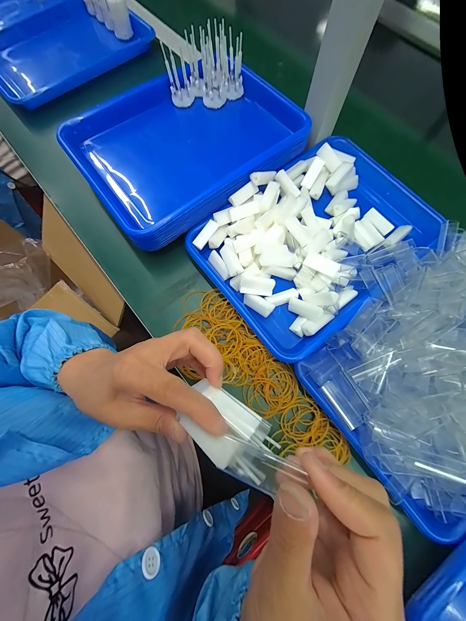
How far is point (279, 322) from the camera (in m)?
0.323
